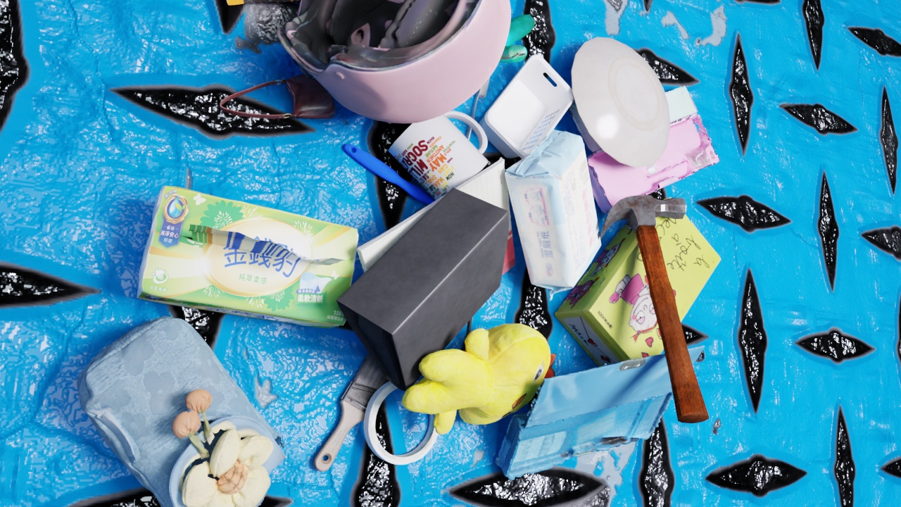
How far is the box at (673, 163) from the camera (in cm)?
92.6
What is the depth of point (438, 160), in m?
0.714
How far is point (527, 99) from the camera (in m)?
0.803
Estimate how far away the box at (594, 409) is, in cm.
76.2
